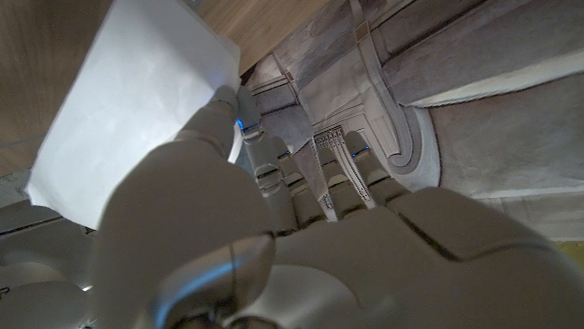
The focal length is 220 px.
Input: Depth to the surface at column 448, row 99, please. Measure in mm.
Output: 358 millimetres
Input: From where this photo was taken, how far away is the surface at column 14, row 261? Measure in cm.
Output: 14.9 centimetres
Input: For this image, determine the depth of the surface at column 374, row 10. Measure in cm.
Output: 37.1 centimetres
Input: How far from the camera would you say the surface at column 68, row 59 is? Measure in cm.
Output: 21.5 centimetres
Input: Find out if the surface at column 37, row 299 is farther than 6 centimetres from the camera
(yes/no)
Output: yes
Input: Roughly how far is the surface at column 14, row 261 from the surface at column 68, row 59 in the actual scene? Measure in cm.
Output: 17.9 centimetres
